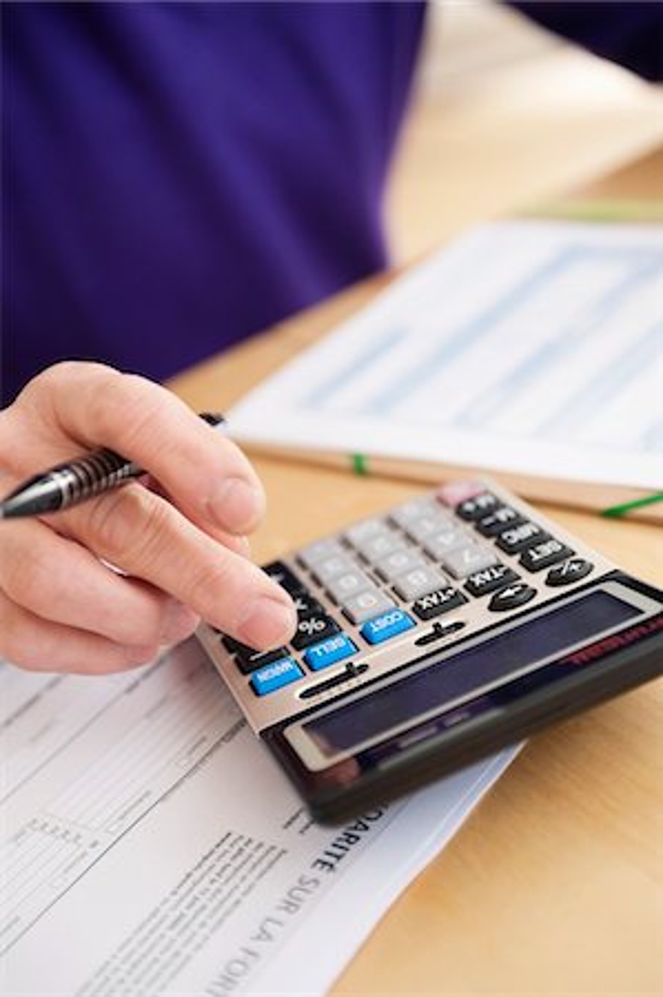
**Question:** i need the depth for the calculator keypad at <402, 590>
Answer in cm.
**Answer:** 58.5

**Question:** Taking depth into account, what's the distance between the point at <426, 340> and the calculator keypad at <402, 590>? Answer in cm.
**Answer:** 23.2

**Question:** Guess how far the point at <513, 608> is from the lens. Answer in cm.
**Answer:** 55.5

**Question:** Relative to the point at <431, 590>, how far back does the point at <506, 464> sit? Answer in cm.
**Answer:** 9.3

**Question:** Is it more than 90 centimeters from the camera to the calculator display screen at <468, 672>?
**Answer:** nope

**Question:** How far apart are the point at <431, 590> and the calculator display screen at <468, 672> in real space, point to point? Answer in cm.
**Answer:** 5.3

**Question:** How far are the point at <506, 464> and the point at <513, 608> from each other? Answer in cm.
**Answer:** 12.6

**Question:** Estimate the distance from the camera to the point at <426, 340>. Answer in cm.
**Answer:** 79.5

